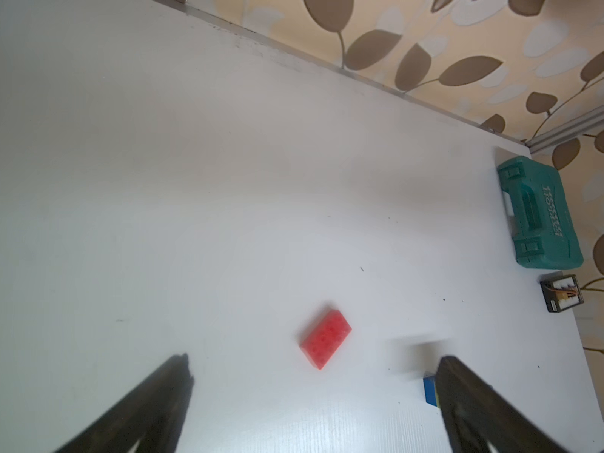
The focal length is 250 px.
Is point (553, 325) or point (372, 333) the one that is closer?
point (372, 333)

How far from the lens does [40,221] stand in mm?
249

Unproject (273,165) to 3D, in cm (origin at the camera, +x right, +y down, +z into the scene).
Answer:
(-3.9, -8.1, 36.0)

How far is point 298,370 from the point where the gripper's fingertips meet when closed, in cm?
24.3

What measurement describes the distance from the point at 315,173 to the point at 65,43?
32.0 cm

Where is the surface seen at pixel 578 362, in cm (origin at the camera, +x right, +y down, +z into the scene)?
(64.0, 29.5, 55.2)

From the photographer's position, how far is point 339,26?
1.355 ft

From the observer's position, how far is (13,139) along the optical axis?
0.839 ft

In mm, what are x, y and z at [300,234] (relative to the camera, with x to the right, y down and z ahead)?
(-1, 11, 351)

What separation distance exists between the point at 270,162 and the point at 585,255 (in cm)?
84.0

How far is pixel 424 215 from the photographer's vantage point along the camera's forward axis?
45.9 cm

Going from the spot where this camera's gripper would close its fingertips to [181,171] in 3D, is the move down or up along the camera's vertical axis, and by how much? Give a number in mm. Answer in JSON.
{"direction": "up", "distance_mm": 112}

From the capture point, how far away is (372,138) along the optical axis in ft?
1.483

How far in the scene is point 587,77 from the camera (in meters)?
0.515

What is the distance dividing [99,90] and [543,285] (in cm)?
86.8

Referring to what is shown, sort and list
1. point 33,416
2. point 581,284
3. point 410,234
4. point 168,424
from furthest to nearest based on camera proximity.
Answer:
point 581,284 → point 410,234 → point 33,416 → point 168,424

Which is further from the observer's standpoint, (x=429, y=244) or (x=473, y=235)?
(x=473, y=235)

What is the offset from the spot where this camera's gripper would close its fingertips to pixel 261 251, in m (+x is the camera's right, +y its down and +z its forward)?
(-0.056, -0.020, 0.230)

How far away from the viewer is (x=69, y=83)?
0.285 metres

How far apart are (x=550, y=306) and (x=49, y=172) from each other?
34.80 inches

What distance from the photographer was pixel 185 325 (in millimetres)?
275

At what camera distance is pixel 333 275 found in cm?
35.7

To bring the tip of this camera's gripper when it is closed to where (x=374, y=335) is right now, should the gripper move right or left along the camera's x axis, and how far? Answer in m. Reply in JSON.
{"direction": "right", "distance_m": 0.100}

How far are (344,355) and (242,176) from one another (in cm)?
26.1

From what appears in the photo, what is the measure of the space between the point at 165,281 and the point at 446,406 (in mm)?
273

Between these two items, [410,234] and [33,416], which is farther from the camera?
[410,234]

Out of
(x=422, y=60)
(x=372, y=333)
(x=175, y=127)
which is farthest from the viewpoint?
(x=422, y=60)
